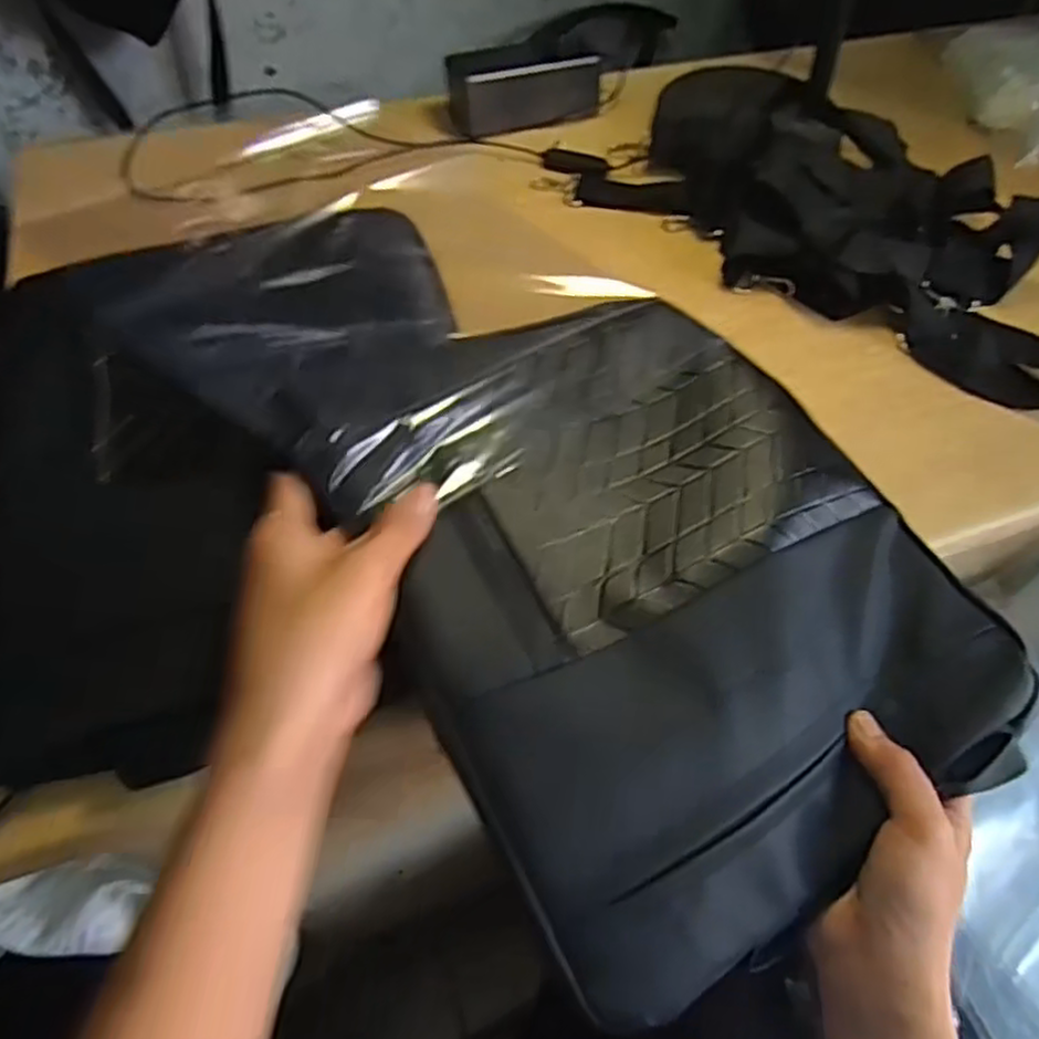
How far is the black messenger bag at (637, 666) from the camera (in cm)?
39.2
